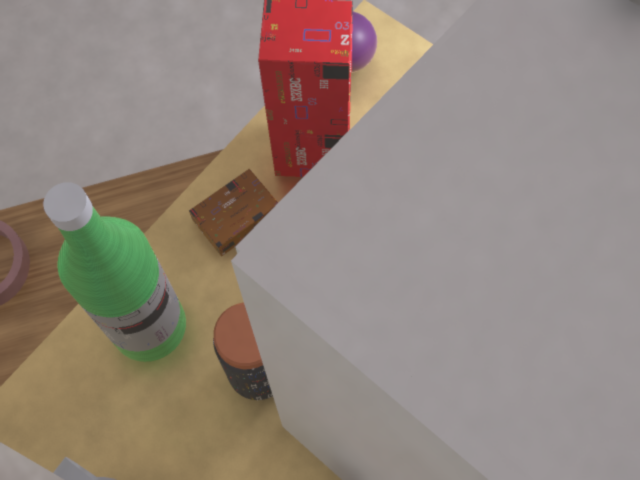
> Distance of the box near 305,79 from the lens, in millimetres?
792 mm
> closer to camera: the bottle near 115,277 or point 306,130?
The bottle near 115,277
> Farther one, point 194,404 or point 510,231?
Point 194,404
